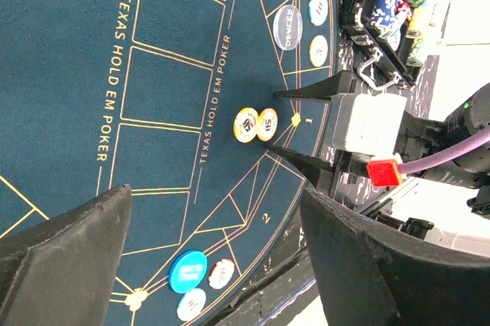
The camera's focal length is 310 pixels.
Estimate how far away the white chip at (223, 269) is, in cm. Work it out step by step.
Physical size: about 4.0 cm
Endpoints: (213, 288), (229, 259)
Size in pixels = sqrt((229 - 213)^2 + (288 - 259)^2) = 33 px
Depth = focal length * physical size / size in pixels = 310 * 4.0 / 33 = 37.6 cm
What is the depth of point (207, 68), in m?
0.31
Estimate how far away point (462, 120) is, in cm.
22.7
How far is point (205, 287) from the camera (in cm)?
38.1
